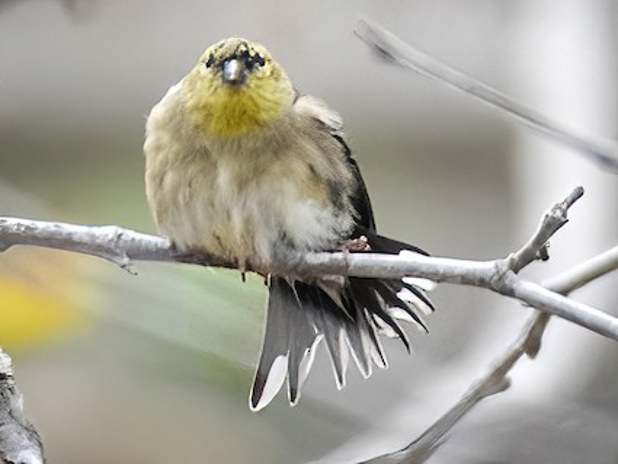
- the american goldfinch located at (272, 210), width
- about 57 millimeters
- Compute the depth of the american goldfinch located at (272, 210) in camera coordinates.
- about 469 millimeters
